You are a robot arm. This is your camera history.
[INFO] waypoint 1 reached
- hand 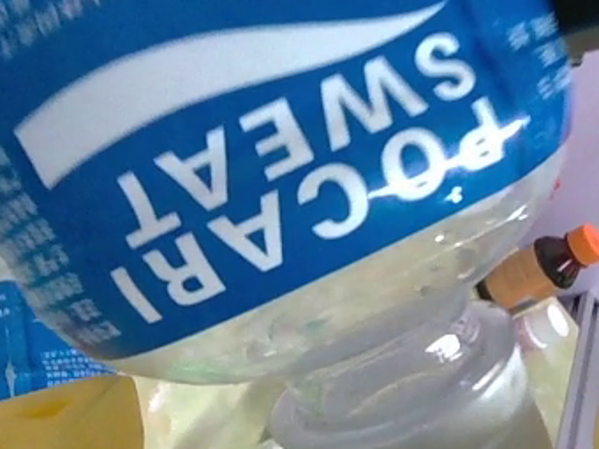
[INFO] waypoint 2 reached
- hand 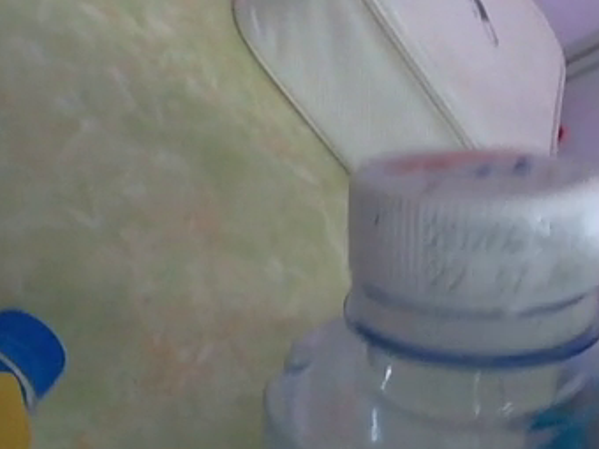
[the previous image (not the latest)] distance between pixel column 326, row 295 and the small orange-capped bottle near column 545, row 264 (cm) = 48.5
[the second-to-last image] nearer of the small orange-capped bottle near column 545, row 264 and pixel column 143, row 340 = pixel column 143, row 340
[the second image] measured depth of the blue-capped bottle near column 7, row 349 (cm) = 22.1
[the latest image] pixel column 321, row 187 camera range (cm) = 42.4
